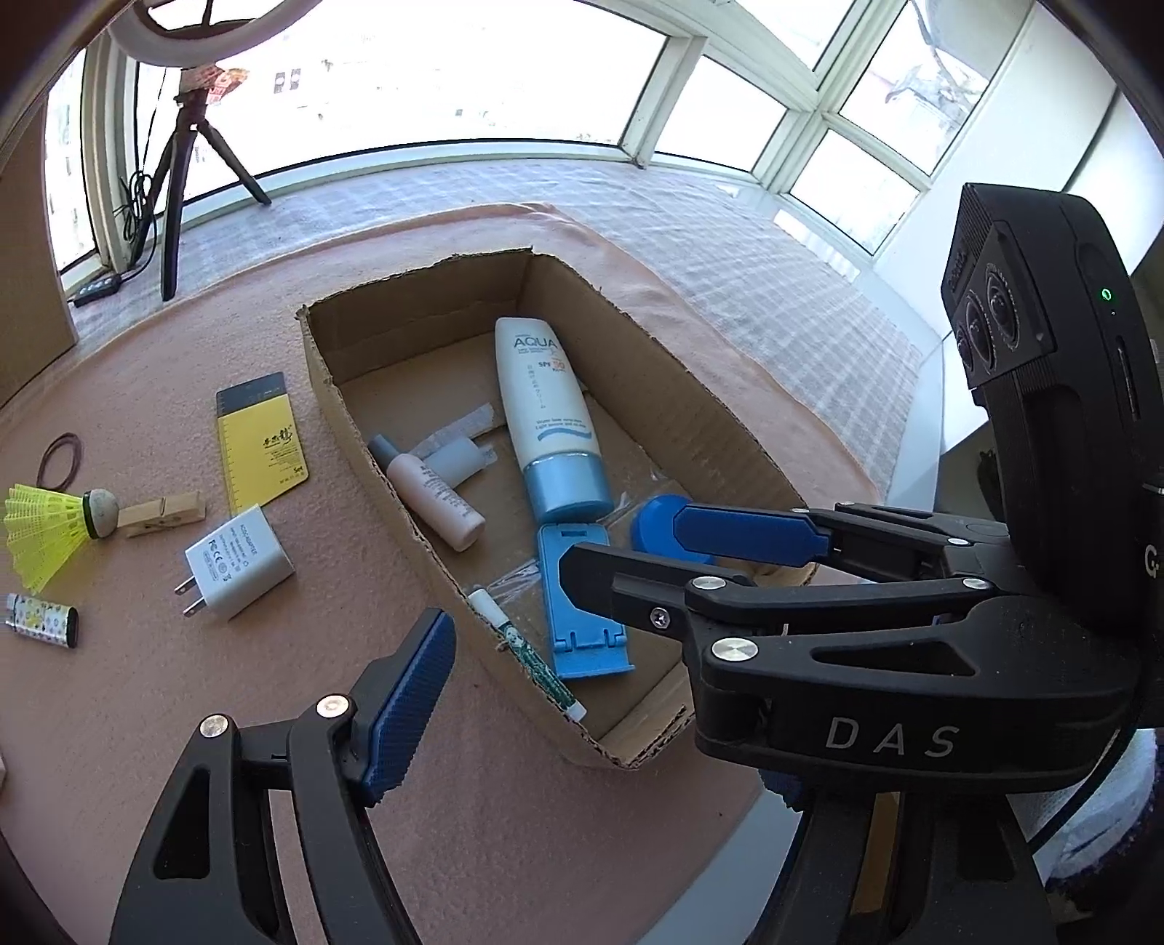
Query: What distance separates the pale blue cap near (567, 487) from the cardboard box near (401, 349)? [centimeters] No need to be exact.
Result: 14 cm
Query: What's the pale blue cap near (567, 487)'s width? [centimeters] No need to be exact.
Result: 4 cm
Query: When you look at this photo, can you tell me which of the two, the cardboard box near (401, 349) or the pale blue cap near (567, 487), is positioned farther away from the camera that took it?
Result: the cardboard box
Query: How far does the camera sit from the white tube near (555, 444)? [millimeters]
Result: 227 mm
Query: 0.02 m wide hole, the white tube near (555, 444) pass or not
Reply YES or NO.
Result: NO
